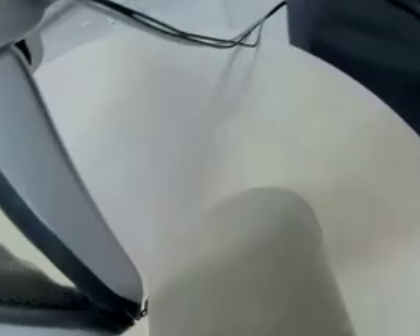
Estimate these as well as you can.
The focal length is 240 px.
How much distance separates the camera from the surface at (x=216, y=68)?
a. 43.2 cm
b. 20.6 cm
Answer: b
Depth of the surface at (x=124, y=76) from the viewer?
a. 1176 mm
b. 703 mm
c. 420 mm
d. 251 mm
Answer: d
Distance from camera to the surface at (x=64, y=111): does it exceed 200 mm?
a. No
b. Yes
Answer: b
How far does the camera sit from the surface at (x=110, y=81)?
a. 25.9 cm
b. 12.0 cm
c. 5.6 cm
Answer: a
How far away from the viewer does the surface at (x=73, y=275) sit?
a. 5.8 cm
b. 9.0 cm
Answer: b
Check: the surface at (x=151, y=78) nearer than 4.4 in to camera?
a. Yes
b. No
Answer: b
